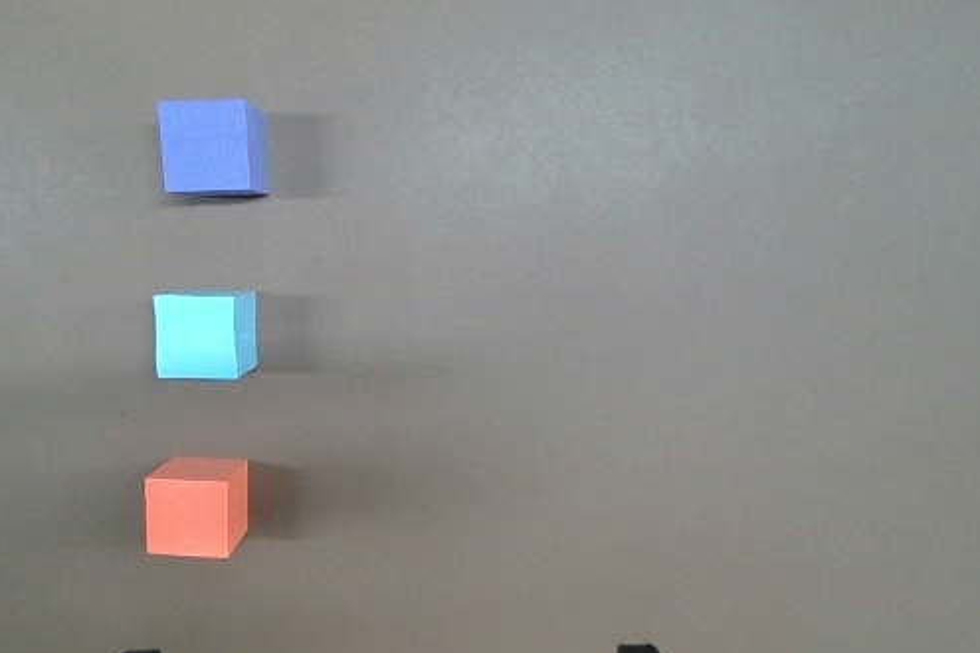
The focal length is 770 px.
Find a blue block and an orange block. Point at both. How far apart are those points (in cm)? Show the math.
Blue block: at (214, 149), depth ≈ 52.0 cm
Orange block: at (196, 495), depth ≈ 57.0 cm
Offset in the image plane ≈ 24.5 cm
Depth offset = 57.0 - 52.0 = 5.0 cm
Straight-line distance = √(offset in the image plane² + depth offset²) = √(24.5² + 5.0²) = 25.0 cm
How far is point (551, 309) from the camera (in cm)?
60.2
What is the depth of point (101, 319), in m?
0.606
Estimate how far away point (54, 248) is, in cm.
59.5
